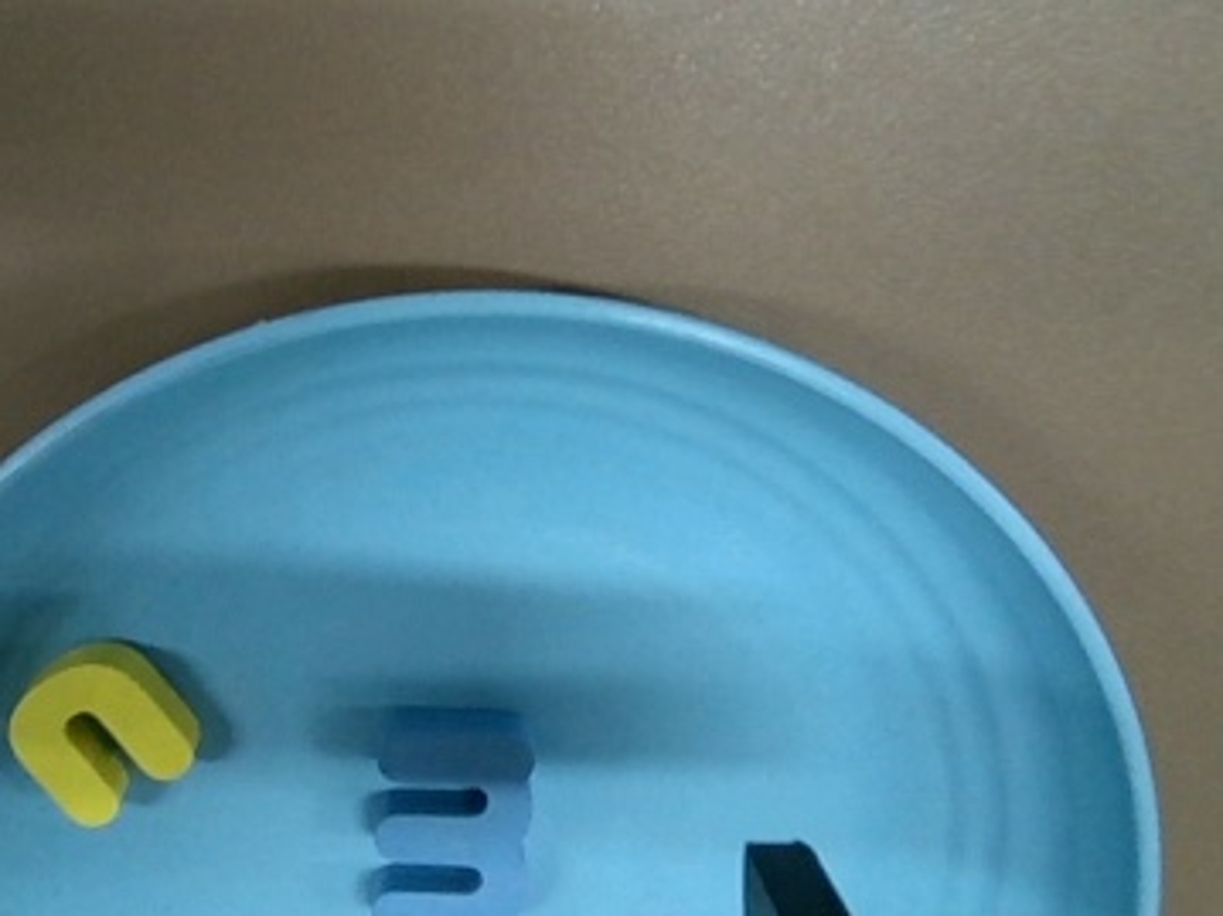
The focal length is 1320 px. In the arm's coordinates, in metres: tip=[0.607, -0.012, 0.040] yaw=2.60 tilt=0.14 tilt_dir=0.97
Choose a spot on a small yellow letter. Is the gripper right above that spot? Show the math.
Small yellow letter: at (107, 730)
Where the gripper would land: (372, 704)
Offset right in the picture: about -0.041 m
Offset up in the picture: about -0.004 m
Picture right, in the arm's axes = (cos(yaw), sin(yaw)) = (cos(2.60), sin(2.60)) = (-0.857, 0.516)
Picture up, in the arm's axes = (-sin(yaw), cos(yaw)) = (-0.516, -0.857)
Move = offset right * picture right + offset up * picture up = -0.041 * (-0.857, 0.516) + (-0.004) * (-0.516, -0.857) = (0.037, -0.018) m
New position = tip + move = (0.607, -0.012) + (0.037, -0.018) = (0.644, -0.030) m
Length of the move = sqrt(0.037^2 + (-0.018)^2) = 0.041 m
Lined up (within 0.02 m)? 0.041 >= 0.02, so no
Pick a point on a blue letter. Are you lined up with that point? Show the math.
Blue letter: at (451, 822)
Where the gripper would land: (372, 704)
Offset right in the picture: about 0.012 m
Offset up in the picture: about -0.016 m
Picture right, in the arm's axes = (cos(yaw), sin(yaw)) = (cos(2.60), sin(2.60)) = (-0.857, 0.516)
Picture up, in the arm's axes = (-sin(yaw), cos(yaw)) = (-0.516, -0.857)
Move = offset right * picture right + offset up * picture up = 0.012 * (-0.857, 0.516) + (-0.016) * (-0.516, -0.857) = (-0.002, 0.020) m
New position = tip + move = (0.607, -0.012) + (-0.002, 0.020) = (0.605, 0.008) m
Length of the move = sqrt((-0.002)^2 + 0.020^2) = 0.02010 m
Lined up (within 0.02 m)? 0.02010 >= 0.02, so no
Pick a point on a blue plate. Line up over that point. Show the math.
Blue plate: at (884, 580)
Where the gripper would land: (372, 704)
Offset right in the picture: about 0.075 m
Offset up in the picture: about 0.022 m
Picture right, in the arm's axes = (cos(yaw), sin(yaw)) = (cos(2.60), sin(2.60)) = (-0.857, 0.516)
Picture up, in the arm's axes = (-sin(yaw), cos(yaw)) = (-0.516, -0.857)
Move = offset right * picture right + offset up * picture up = 0.075 * (-0.857, 0.516) + 0.022 * (-0.516, -0.857) = (-0.076, 0.020) m
New position = tip + move = (0.607, -0.012) + (-0.076, 0.020) = (0.531, 0.008) m
Length of the move = sqrt((-0.076)^2 + 0.020^2) = 0.079 m
Already lined up (within 0.02 m)? 0.079 >= 0.02, so no
